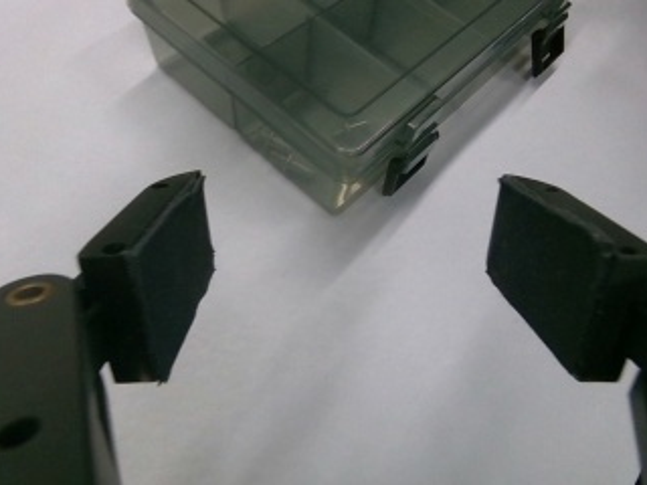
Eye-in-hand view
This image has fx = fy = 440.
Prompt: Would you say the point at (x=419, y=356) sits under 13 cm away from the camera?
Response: No.

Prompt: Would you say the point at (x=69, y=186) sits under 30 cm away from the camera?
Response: Yes.

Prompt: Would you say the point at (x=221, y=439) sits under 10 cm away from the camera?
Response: No.

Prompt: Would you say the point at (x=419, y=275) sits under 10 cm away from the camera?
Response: No.

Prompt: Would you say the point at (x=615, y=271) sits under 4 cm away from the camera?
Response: No.

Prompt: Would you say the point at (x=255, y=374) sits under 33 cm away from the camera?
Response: Yes.

